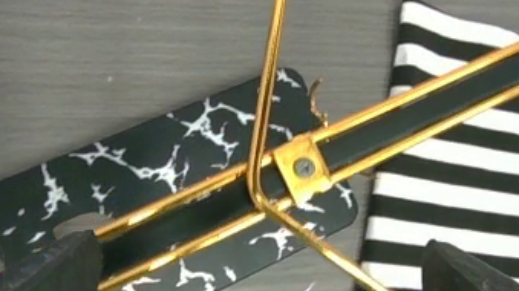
How far does the striped cloth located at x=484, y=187 sit to either side of the jaws?
A: right: 19.7 centimetres
B: left: 19.7 centimetres
A
